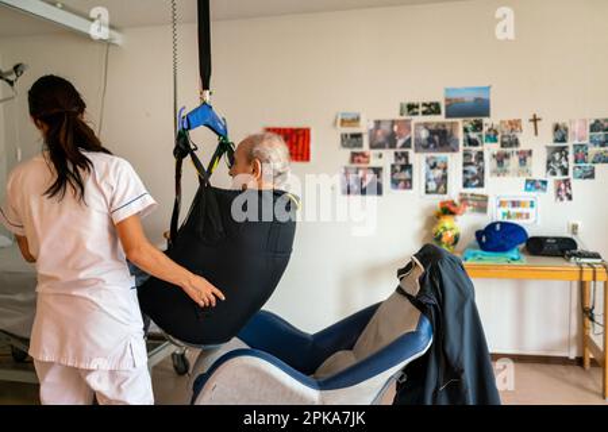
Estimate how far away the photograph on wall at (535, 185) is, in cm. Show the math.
Edges: (523, 185), (548, 186)
True span ≈ 15.3 cm
Span in the image = √((548 - 523)² + (186 - 185)²) = 25 px
Focal length ≈ 510 px
Distance from the camera = focal length · true span / span in the image = 510 · 15.3 / 25 = 312.1 cm
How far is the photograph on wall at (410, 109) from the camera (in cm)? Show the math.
Edges: (399, 109), (420, 109)
True span ≈ 13.6 cm
Span in the image = 420 - 399 = 21 px
Distance from the camera = focal length · true span / span in the image = 510 · 13.6 / 21 = 330.3 cm
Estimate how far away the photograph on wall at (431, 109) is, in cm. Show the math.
Edges: (420, 108), (441, 108)
True span ≈ 13.8 cm
Span in the image = 441 - 420 = 21 px
Distance from the camera = focal length · true span / span in the image = 510 · 13.8 / 21 = 335.1 cm
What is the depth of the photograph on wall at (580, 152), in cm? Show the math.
Edges: (580, 143), (580, 164)
True span ≈ 12.7 cm
Span in the image = 164 - 143 = 21 px
Distance from the camera = focal length · true span / span in the image = 510 · 12.7 / 21 = 308.4 cm
